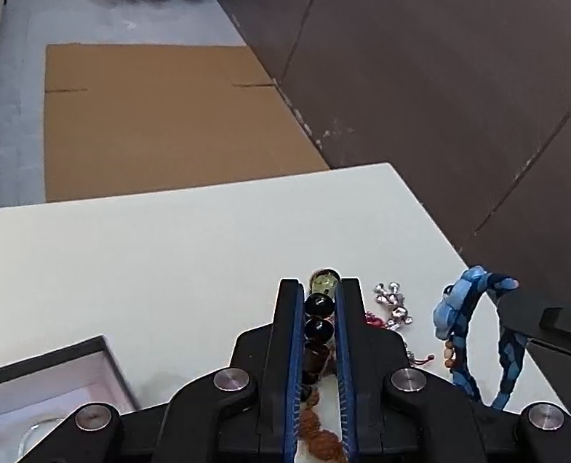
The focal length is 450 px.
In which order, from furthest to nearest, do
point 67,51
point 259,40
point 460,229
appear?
point 259,40
point 67,51
point 460,229

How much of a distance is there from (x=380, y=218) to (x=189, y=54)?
3.700 ft

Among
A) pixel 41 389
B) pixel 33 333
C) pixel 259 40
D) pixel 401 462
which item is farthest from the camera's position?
pixel 259 40

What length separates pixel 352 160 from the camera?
3.493ft

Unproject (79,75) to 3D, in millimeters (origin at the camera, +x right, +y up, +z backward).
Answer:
(-576, 410, -1089)

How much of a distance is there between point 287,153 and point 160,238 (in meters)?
0.853

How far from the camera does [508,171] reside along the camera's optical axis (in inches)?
27.58

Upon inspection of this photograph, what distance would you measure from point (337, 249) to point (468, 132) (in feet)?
1.730

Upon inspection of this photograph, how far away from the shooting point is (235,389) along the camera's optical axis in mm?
81

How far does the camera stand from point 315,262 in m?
0.350

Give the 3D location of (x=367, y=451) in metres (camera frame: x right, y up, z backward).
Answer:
(0.013, -0.038, -0.069)

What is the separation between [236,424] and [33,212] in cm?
28.4

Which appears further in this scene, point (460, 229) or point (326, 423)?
point (460, 229)

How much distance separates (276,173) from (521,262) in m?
0.606

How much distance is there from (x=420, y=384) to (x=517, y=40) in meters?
0.741

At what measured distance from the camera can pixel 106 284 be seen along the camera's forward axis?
28.3 centimetres

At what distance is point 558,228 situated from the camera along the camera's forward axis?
0.631 metres

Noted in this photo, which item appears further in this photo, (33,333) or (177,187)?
(177,187)

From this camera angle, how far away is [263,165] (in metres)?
1.083

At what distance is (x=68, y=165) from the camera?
0.898m

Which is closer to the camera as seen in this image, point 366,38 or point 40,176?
point 40,176

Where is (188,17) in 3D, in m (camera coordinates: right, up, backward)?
(-0.366, 0.763, -1.467)

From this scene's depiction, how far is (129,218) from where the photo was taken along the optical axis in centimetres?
32.2
